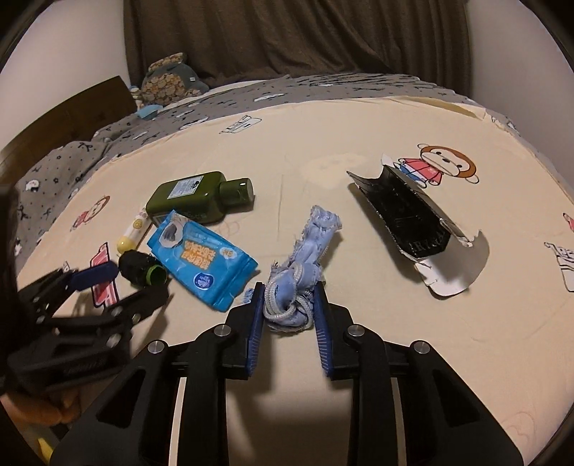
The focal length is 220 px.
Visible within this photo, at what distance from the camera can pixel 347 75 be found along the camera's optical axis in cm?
82.4

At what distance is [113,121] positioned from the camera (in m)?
1.017

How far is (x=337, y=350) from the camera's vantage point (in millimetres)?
67

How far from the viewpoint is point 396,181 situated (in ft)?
0.467

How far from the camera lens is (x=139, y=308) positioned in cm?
10.9

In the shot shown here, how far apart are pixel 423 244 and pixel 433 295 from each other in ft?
0.107

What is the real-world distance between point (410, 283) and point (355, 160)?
0.156 metres

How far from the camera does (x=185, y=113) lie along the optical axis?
0.738 metres

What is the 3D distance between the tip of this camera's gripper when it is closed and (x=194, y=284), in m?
0.062

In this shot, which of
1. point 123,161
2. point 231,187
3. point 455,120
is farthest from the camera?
point 123,161

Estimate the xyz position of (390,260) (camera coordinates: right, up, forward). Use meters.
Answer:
(0.068, -0.016, 0.132)

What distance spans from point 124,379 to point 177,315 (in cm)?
9.4

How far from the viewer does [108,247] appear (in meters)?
0.205

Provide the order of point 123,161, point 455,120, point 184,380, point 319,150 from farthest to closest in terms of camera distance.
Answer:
point 123,161
point 455,120
point 319,150
point 184,380

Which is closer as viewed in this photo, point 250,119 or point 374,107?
point 374,107

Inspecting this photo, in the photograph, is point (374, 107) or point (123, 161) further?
point (123, 161)

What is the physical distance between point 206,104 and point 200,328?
35.56 inches

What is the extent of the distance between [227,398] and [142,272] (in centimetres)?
10.9

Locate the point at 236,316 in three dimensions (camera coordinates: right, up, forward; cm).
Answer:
(-2.1, -3.4, 8.7)

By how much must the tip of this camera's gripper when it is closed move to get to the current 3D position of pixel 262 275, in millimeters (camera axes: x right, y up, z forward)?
(-17, 10, 16)

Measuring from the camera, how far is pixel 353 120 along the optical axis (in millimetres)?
311

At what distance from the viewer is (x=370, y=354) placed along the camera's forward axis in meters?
0.061

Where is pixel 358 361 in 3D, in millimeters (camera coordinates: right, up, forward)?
(24, -41, 62)

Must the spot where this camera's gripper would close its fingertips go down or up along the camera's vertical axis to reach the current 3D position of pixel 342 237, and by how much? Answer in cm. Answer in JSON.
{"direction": "up", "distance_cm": 3.6}

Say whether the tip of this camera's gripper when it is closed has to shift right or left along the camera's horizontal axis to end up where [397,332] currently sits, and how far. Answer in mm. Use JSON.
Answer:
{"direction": "right", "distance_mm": 58}

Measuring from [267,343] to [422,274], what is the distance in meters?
0.102

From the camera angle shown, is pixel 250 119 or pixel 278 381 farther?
pixel 250 119
